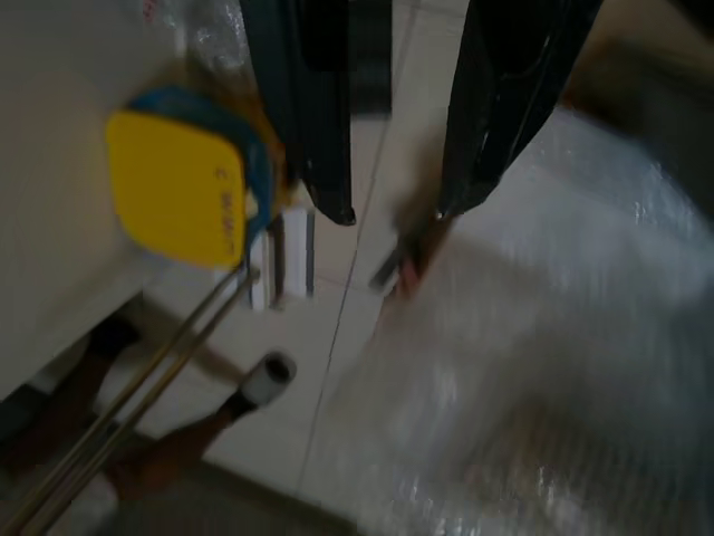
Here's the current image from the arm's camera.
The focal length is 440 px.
Between the spot at pixel (252, 386) and the spot at pixel (578, 135), the nearer to the camera turns out to be the spot at pixel (578, 135).
Of the spot at pixel (111, 122) and the spot at pixel (241, 280), the camera is closer to the spot at pixel (111, 122).
Comparing the spot at pixel (526, 506) with the spot at pixel (462, 185), the nearer to the camera is the spot at pixel (462, 185).
The camera's distance to the spot at pixel (363, 235) comes out to 35.7 inches.
The distance of the spot at pixel (526, 506) from the spot at pixel (363, 235) is about 24.9 inches.
